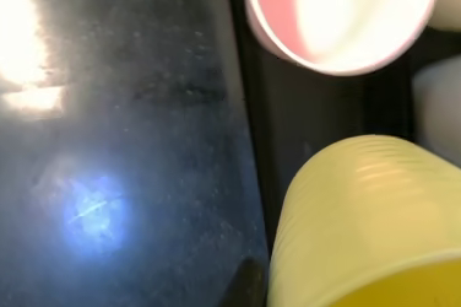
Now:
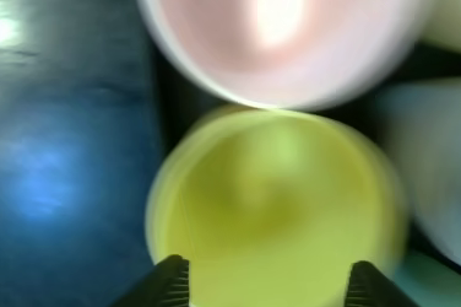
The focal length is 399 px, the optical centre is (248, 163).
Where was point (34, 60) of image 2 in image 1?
[139, 73]
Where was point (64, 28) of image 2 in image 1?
[159, 47]
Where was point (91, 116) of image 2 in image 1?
[182, 113]
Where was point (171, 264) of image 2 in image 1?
on the gripper
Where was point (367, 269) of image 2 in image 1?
on the gripper
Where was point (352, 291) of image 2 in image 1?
on the gripper
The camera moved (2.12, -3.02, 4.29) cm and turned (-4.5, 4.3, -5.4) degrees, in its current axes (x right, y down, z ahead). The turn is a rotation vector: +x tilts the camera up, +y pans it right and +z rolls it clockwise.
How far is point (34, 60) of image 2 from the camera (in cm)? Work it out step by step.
Match in image 1: (139, 73)
Lens distortion: small
With the camera's turn undone = (139, 73) rotated by (4.5, -4.3, 5.4) degrees = (114, 25)
Shift in x = 114 - 34 = 80 px
Pixels from centre = 114 - 248 = -134 px
Depth = (focal length · move right - pixels from centre · move ahead) / shift = (399 · 2.12 - (-134) · 4.29) / 80 = (845.88 - (-574.86)) / 80 = 1420.74 / 80 = 17.8 cm
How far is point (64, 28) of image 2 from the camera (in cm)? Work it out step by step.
Match in image 1: (159, 47)
Lens distortion: small
With the camera's turn undone = (159, 47) rotated by (4.5, -4.3, 5.4) degrees = (138, 0)
Shift in x = 138 - 64 = 74 px
Pixels from centre = 138 - 248 = -110 px
Depth = (focal length · move right - pixels from centre · move ahead) / shift = (399 · 2.12 - (-110) · 4.29) / 74 = (845.88 - (-471.9)) / 74 = 1317.78 / 74 = 17.8 cm
